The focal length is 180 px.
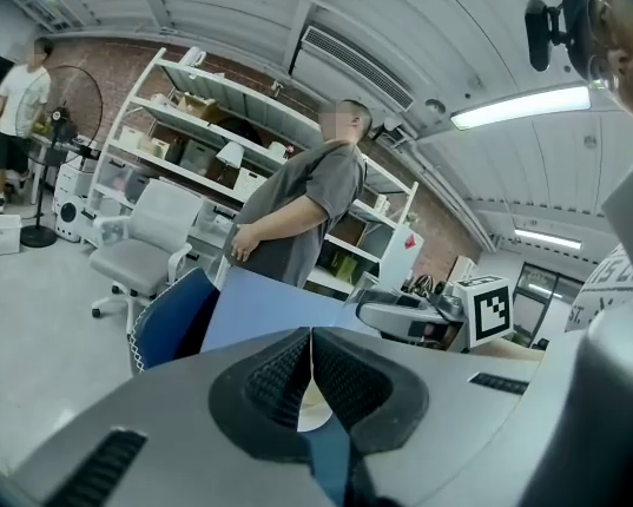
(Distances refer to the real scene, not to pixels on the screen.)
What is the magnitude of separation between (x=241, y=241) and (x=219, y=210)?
2.542ft

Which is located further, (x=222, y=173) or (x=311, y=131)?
(x=311, y=131)

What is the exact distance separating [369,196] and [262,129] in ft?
5.25

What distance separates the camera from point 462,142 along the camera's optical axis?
1684 mm

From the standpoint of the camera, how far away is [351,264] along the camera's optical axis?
2047mm

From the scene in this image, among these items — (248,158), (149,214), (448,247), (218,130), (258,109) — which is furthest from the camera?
(448,247)

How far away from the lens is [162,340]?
8.59 inches

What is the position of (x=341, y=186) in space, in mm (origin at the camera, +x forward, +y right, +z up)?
(543, 81, 213)

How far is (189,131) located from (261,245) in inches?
70.84

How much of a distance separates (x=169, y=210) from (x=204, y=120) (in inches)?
33.05

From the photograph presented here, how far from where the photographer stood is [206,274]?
1.35 metres

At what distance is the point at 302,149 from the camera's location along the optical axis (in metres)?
1.88

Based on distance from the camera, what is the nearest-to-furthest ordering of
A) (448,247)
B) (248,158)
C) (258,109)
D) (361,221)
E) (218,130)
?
(218,130) < (258,109) < (248,158) < (361,221) < (448,247)

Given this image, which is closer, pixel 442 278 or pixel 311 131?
pixel 311 131

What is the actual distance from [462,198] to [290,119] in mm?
3532

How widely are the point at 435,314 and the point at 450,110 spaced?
2.42 metres

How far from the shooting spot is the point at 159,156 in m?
1.05

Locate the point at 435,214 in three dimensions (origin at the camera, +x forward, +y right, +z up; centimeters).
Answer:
(284.4, 215.1, 68.1)

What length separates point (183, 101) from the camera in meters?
0.93

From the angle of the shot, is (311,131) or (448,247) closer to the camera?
(311,131)

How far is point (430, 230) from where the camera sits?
2894 mm

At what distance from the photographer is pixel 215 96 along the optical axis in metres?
1.22

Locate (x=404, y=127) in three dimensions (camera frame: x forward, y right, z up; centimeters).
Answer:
(177.7, 111.3, 152.7)
